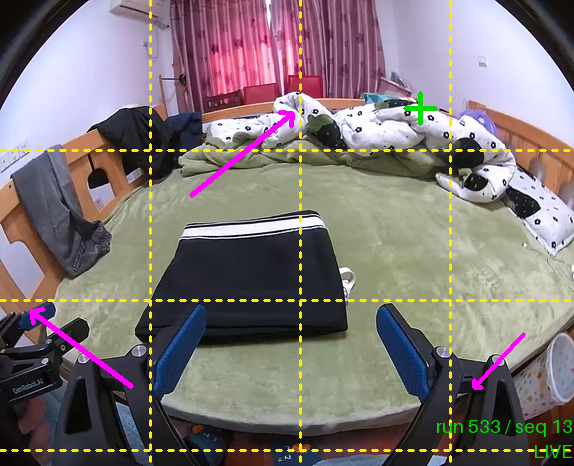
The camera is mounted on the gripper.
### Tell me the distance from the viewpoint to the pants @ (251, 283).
About 34.9 cm.

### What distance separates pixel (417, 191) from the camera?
Estimated at 66.3 cm.

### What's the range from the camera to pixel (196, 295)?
Estimated at 33.7 cm.

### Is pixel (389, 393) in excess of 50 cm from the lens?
No

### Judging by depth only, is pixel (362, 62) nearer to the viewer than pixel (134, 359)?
No

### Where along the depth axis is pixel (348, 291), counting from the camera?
I'd estimate 36.4 cm.

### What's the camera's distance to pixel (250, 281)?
That's 35.2 cm.

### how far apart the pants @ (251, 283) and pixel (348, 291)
Roughly 16.4 cm in a straight line.

